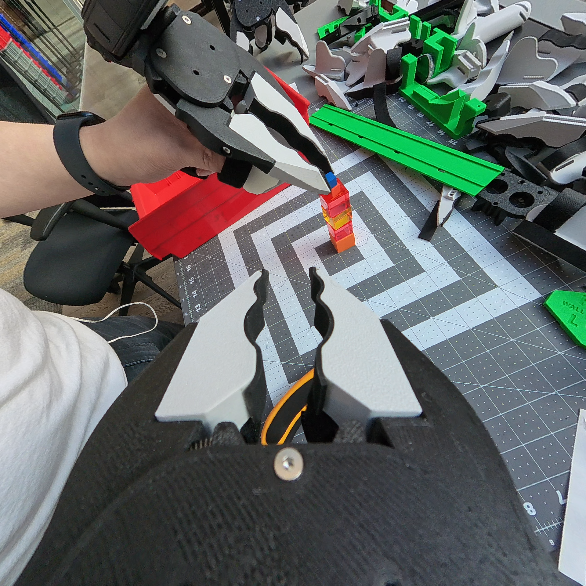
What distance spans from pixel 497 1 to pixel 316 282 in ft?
2.06

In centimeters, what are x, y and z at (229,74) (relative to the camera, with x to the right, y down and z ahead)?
(-4.6, -15.8, 17.8)

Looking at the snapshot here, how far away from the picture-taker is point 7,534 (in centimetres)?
16.7

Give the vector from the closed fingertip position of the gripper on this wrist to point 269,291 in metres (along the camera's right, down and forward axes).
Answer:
(-0.032, 0.012, 0.188)

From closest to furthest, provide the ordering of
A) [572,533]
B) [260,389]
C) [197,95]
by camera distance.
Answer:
[260,389] → [197,95] → [572,533]

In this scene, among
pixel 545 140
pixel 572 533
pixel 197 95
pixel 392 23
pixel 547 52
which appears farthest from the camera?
pixel 392 23

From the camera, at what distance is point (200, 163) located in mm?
206

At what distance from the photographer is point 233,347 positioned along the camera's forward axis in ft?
0.27

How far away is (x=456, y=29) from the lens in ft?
1.31

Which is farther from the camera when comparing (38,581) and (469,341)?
(469,341)

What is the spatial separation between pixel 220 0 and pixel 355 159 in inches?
107.95

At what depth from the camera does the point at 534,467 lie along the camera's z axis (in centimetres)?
20.7

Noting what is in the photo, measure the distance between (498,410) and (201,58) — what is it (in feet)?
1.23

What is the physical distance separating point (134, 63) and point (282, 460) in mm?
229

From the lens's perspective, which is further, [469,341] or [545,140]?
[545,140]

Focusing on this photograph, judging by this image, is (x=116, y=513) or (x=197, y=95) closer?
(x=116, y=513)

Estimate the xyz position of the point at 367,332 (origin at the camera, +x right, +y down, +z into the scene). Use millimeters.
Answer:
(27, 14, 89)

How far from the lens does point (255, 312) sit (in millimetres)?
102

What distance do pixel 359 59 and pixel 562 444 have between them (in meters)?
0.60

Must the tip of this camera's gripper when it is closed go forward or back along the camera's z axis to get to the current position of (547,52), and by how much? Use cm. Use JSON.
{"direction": "forward", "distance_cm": 19.0}

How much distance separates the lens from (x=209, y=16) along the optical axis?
2.79 m

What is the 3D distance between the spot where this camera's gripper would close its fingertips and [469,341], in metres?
0.22

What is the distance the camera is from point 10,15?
3057 mm

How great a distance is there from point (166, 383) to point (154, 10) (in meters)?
0.20

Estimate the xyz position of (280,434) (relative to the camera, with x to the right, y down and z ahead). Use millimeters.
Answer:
(-12, 145, 252)

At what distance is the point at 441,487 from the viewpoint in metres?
0.05

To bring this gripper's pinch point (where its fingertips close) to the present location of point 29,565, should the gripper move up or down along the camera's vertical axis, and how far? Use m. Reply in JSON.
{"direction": "down", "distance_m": 0.059}
